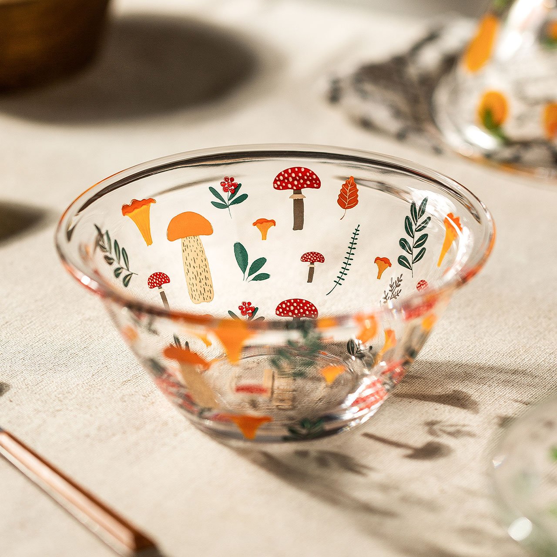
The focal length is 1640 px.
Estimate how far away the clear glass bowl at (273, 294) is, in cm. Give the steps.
Edge pixels: (55, 242), (494, 242)
Physical span ≈ 17.2 cm
Span in the image = 494 - 55 = 439 px
Depth = focal length · physical span / span in the image = 1640 · 17.2 / 439 = 64.3 cm
